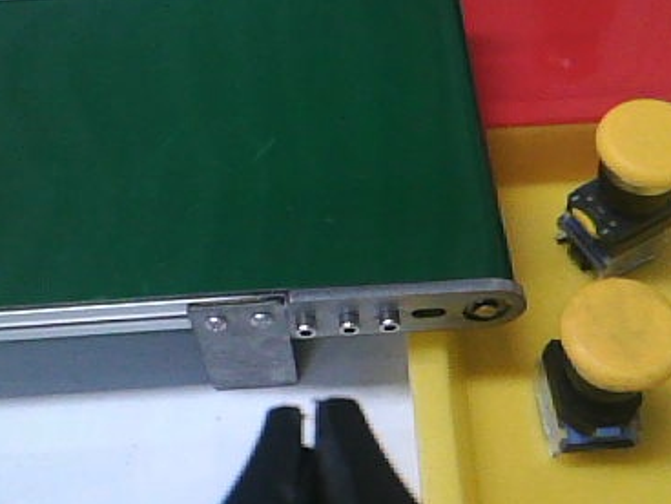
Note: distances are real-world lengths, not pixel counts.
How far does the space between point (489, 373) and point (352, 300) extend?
85 mm

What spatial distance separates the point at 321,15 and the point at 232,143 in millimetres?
73

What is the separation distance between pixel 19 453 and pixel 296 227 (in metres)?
0.14

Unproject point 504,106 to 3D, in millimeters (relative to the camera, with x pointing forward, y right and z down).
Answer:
(391, 73, -63)

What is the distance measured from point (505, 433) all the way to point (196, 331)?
125 mm

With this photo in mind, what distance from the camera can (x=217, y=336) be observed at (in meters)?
0.32

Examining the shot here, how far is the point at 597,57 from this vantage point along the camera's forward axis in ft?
1.45

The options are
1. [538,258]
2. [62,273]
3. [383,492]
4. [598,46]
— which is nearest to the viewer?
[383,492]

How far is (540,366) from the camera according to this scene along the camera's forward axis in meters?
0.34

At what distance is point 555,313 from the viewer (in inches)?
14.60

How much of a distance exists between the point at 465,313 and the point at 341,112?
3.55 inches

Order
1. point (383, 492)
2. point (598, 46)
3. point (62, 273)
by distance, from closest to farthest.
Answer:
point (383, 492), point (62, 273), point (598, 46)

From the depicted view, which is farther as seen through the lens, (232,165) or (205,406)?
(205,406)

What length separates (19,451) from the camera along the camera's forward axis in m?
0.35

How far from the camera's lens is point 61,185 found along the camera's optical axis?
32.5 centimetres

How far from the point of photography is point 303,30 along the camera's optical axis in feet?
1.19

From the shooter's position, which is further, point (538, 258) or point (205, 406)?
point (538, 258)

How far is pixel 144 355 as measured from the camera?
0.37 m

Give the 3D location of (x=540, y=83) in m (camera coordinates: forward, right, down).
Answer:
(0.434, 0.099, -0.081)

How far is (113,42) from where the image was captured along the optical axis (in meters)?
0.36

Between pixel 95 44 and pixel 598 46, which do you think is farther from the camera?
pixel 598 46

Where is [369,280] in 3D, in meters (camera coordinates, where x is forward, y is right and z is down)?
(0.303, 0.011, 0.009)

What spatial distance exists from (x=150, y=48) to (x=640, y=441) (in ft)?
0.80
